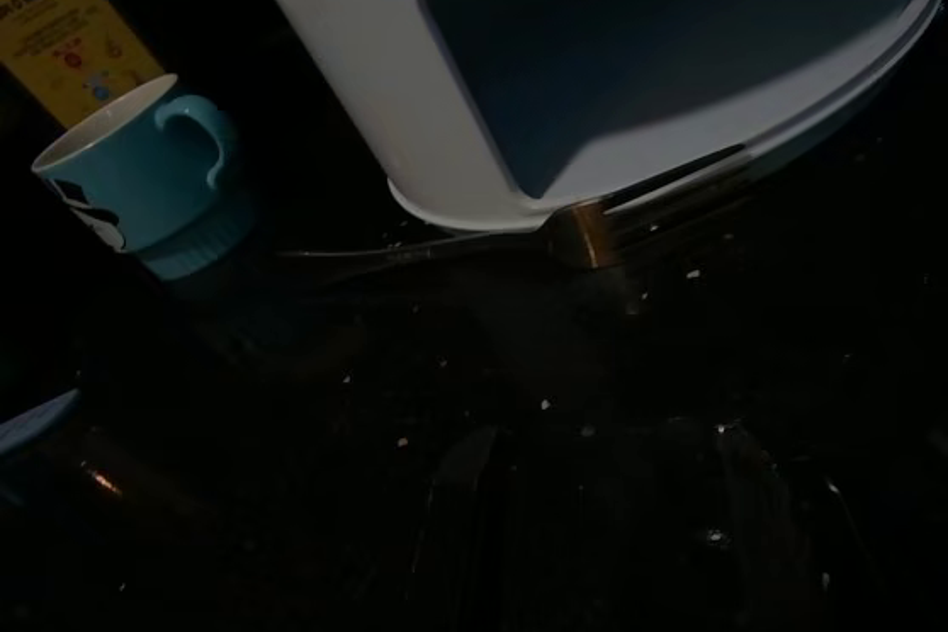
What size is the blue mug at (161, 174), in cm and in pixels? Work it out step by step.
True size: about 10.4 cm
Endpoints: (99, 112), (234, 247)
Apparent size = sqrt((234 - 99)^2 + (247 - 112)^2) = 191 px
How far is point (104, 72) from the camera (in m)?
0.381
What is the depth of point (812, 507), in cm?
9.0
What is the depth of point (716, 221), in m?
0.209
